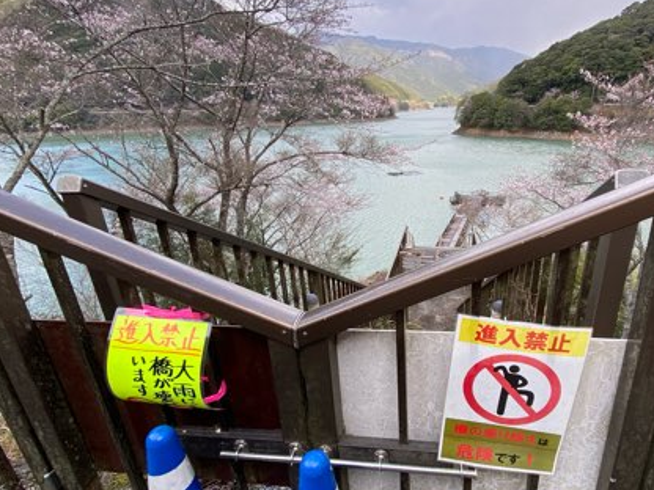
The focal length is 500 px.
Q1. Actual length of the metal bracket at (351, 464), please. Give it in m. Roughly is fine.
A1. Roughly 0.7 meters

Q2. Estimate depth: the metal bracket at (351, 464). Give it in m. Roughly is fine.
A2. Roughly 1.2 meters

